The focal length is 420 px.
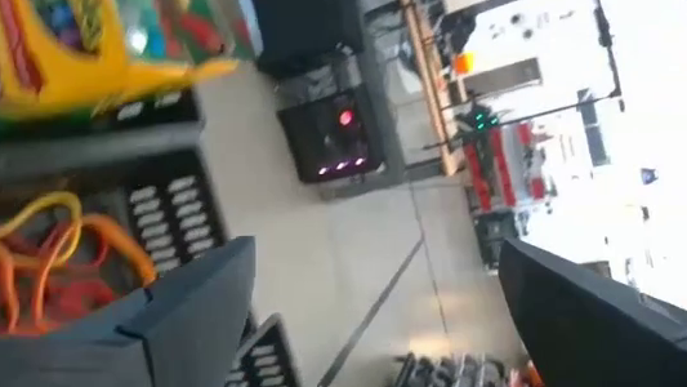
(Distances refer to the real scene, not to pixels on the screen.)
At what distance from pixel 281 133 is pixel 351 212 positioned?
96.1cm

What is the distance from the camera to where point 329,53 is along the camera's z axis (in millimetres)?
2283

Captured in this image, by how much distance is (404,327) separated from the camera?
3.649 m

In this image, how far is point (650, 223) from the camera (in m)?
3.777

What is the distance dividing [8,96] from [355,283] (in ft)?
9.405

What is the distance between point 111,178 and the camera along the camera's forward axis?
203 mm

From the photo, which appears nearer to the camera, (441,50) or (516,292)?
(516,292)

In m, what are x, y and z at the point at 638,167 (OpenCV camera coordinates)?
(2.629, -0.236, 3.658)

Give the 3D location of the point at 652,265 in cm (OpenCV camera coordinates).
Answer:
(289.5, 66.8, 386.4)

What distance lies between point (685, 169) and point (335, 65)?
127.84 inches

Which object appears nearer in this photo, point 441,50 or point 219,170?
point 219,170

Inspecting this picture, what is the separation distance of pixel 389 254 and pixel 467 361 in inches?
41.90

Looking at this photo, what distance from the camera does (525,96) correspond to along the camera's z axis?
348.4cm

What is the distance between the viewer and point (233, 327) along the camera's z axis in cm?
9.2

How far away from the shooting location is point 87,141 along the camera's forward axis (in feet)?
0.522

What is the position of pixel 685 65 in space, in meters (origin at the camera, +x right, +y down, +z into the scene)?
(2.802, -1.052, 3.336)

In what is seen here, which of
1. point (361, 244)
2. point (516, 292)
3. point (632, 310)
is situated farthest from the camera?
point (361, 244)

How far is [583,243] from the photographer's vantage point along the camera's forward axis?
159.04 inches

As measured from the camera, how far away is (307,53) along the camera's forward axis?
7.326 ft

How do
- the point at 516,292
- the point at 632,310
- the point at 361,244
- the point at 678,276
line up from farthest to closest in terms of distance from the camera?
the point at 678,276 → the point at 361,244 → the point at 516,292 → the point at 632,310

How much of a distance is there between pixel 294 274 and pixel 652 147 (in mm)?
3354

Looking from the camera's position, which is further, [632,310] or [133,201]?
[133,201]

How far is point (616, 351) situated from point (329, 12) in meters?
2.299
